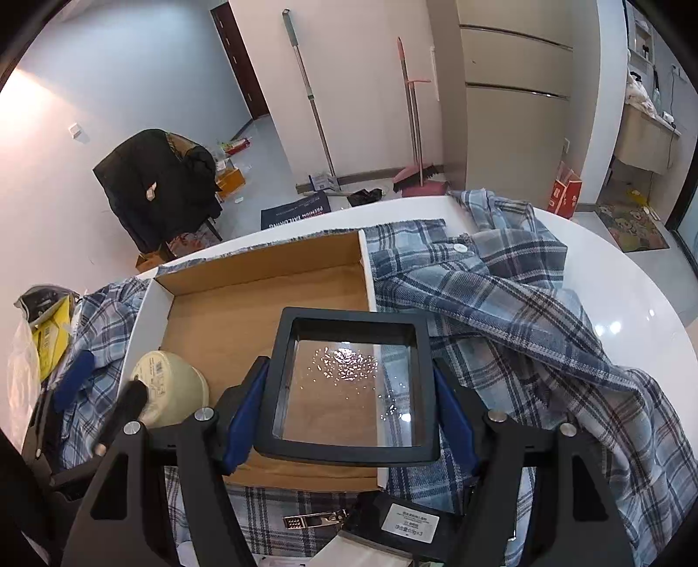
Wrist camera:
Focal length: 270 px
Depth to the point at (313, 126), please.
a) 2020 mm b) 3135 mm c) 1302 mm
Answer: c
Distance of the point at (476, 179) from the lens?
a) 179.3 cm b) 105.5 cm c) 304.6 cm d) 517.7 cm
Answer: b
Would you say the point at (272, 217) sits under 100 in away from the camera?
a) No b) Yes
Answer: b
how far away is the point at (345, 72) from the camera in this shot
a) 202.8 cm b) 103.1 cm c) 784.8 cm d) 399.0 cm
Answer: b
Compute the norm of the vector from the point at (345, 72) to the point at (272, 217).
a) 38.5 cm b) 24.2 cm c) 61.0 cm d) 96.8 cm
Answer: d
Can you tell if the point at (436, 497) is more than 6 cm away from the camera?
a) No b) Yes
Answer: b
